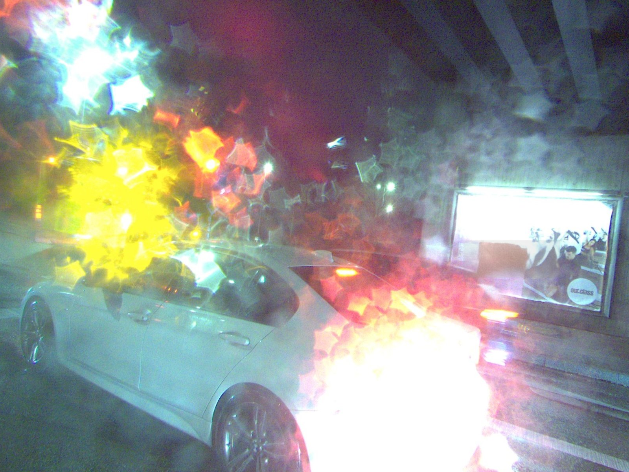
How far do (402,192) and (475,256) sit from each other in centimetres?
2622

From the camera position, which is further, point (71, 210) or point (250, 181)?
point (250, 181)

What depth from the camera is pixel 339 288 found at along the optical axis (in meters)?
2.86

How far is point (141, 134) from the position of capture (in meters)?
57.7

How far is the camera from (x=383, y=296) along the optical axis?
319 centimetres

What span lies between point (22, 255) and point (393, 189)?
1135 inches

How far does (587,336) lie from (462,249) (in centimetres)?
347

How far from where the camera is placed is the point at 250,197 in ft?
225

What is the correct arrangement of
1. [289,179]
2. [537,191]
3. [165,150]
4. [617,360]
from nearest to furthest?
[617,360] → [537,191] → [289,179] → [165,150]

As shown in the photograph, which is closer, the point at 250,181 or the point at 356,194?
the point at 356,194

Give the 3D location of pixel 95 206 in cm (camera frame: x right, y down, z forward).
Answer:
(-680, -88, 1259)

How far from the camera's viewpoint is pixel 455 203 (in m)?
10.6

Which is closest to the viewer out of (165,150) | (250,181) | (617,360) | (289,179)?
(617,360)

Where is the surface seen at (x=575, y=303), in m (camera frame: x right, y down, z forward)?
(6.26, 1.55, 8.90)

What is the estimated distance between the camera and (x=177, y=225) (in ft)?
81.2

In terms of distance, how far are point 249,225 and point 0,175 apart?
1310 inches

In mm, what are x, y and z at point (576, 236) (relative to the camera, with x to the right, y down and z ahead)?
(6348, 20, 9008)

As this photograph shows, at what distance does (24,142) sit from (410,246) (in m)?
50.4

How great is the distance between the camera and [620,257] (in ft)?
28.1

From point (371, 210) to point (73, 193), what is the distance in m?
28.4

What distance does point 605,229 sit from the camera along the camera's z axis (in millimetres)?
8709

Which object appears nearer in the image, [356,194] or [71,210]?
[71,210]

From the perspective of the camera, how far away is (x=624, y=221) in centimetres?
862
